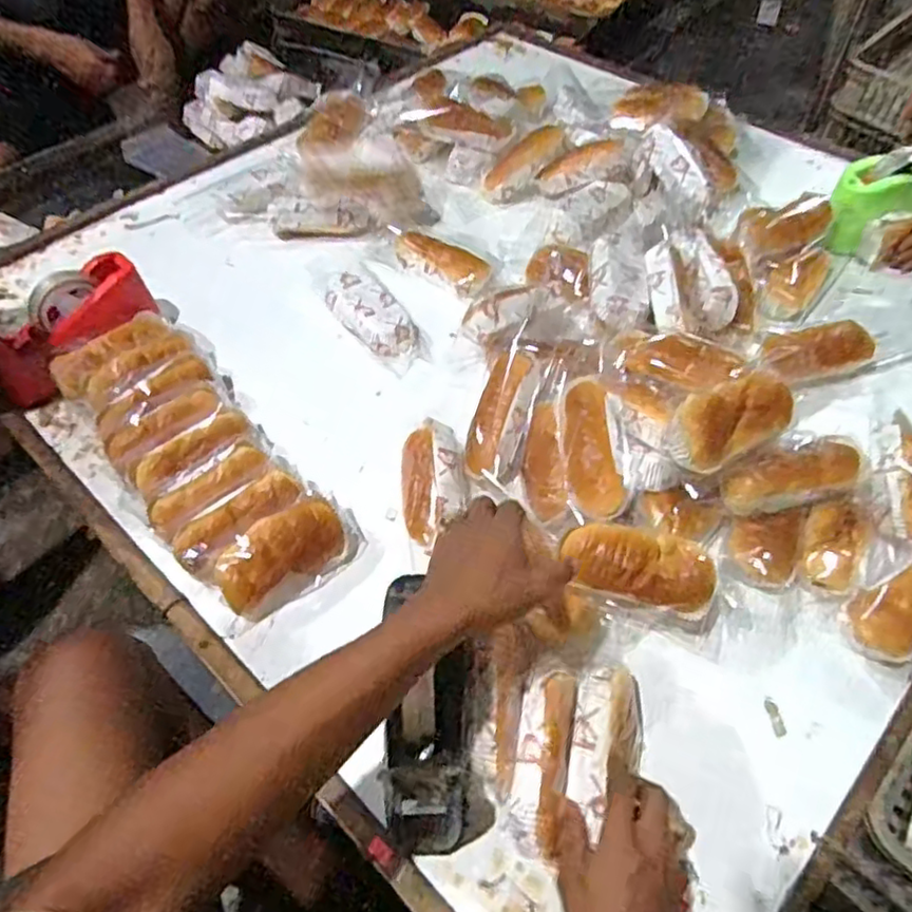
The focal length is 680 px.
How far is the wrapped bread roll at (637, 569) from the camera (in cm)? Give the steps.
Edge pixels: (560, 545), (716, 586)
Physical size: about 14.9 cm
Size in pixels = sqrt((716 - 560)^2 + (586 - 545)^2) = 161 px
Distance from the camera = focal length * physical size / size in pixels = 680 * 14.9 / 161 = 62.9 cm
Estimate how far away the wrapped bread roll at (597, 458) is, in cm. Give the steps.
Edge pixels: (575, 381), (606, 520)
Physical size: about 14.2 cm
Size in pixels = sqrt((606 - 575)^2 + (520 - 381)^2) = 142 px
Distance from the camera = focal length * physical size / size in pixels = 680 * 14.2 / 142 = 68.0 cm
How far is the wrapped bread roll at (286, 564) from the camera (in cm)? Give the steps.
Edge pixels: (224, 601), (346, 517)
Physical size: about 15.1 cm
Size in pixels = sqrt((346 - 224)^2 + (601 - 517)^2) = 148 px
Distance from the camera = focal length * physical size / size in pixels = 680 * 15.1 / 148 = 69.4 cm
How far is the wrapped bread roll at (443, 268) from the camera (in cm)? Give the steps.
Edge pixels: (396, 236), (486, 283)
Physical size: about 14.0 cm
Size in pixels = sqrt((486 - 396)^2 + (283 - 236)^2) = 102 px
Distance from the camera = focal length * physical size / size in pixels = 680 * 14.0 / 102 = 93.3 cm
